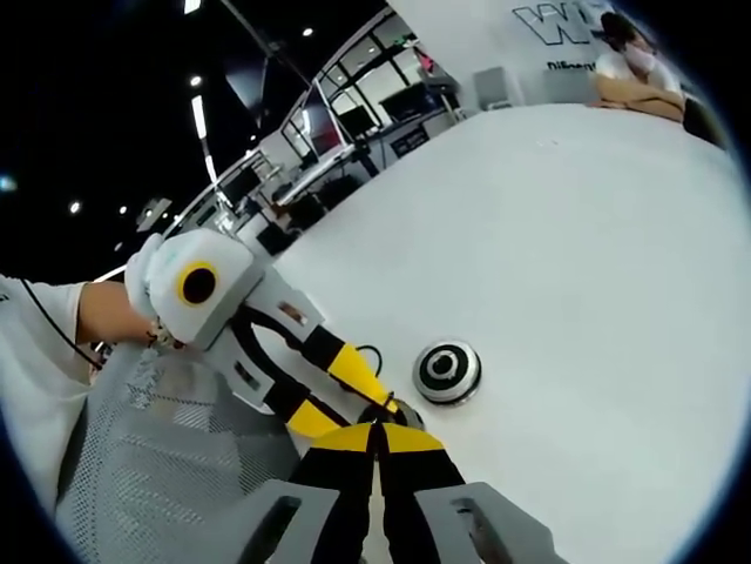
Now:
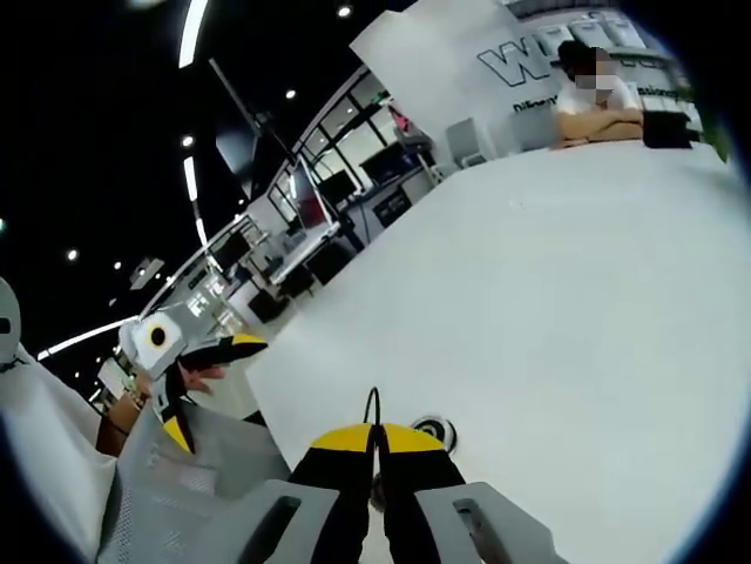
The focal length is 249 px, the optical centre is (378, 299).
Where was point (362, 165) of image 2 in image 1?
[381, 102]
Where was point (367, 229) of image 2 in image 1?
[384, 160]
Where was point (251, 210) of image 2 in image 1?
[263, 146]
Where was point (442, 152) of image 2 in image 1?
[468, 96]
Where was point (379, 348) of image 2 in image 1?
[389, 266]
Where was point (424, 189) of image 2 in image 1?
[446, 126]
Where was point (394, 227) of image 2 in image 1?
[413, 155]
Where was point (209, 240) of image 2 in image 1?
[219, 176]
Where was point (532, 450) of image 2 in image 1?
[569, 404]
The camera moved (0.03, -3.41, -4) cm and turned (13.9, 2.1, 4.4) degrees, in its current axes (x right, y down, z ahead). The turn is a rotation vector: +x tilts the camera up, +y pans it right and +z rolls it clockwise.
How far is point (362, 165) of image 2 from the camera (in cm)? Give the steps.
Same point in image 1: (381, 102)
Lens distortion: too large to triangulate
Depth by eye ~ 323.5 cm
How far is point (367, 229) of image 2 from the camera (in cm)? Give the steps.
Same point in image 1: (384, 160)
Lens distortion: too large to triangulate
Depth by eye ~ 212.0 cm
